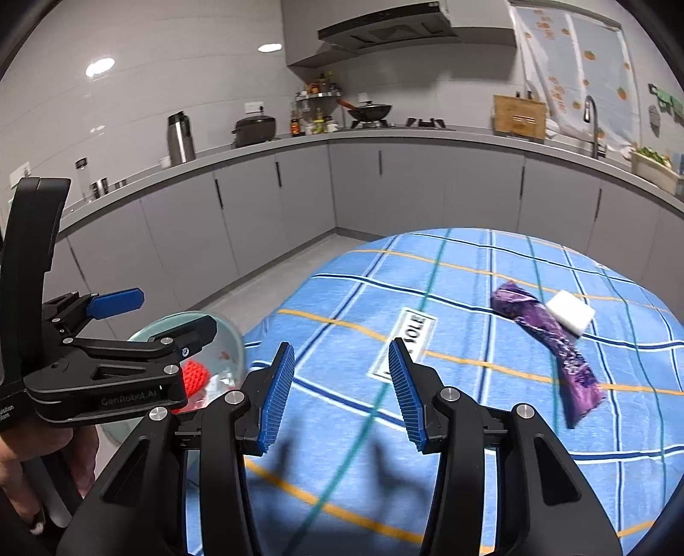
Query: Point <460, 233> — depth? Give it in cm. Round it. Return JSON.
Result: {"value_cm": 42}
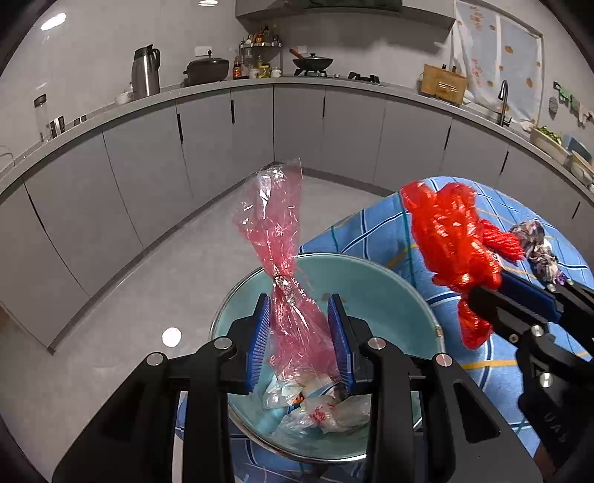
Query: Point <241, 246> — depth? Give it in cm. Round it. Return JSON.
Result: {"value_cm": 116}
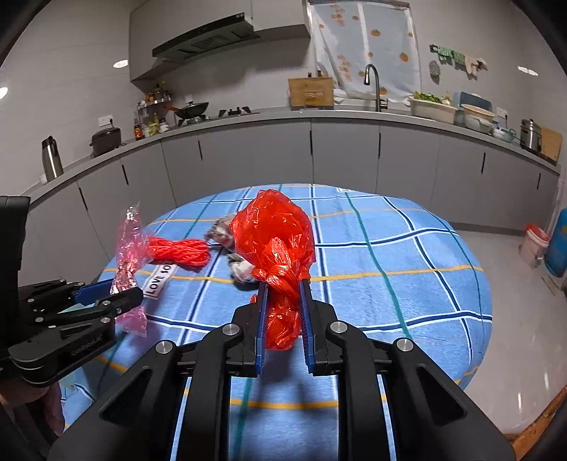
Query: Point <180, 98> — depth? Give it in cm. Round it. Return JSON.
Result: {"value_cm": 181}
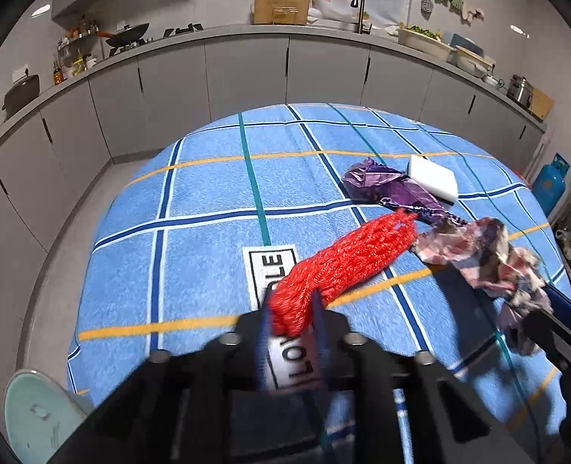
Query: Point <386, 194> — depth? Give it in cm. Round it. Return JSON.
Result: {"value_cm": 20}
